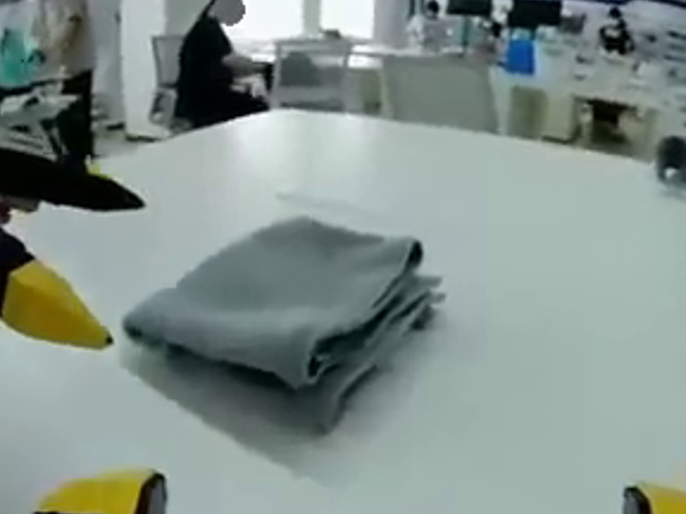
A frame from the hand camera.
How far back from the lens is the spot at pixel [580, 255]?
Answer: 0.505 m
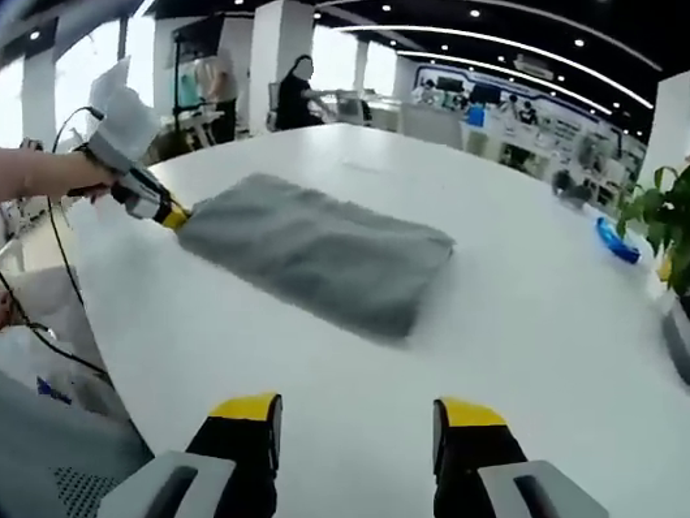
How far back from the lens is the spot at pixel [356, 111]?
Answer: 2.482 m
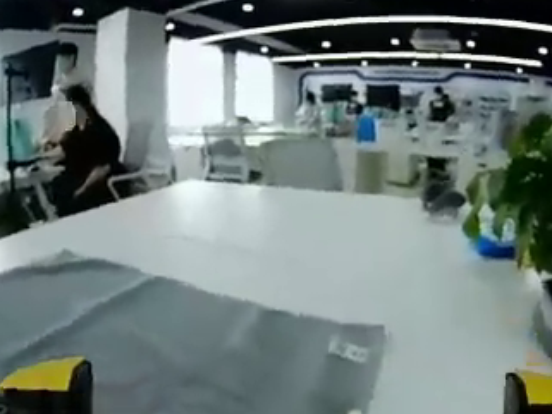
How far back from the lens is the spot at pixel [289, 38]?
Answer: 5.662 m
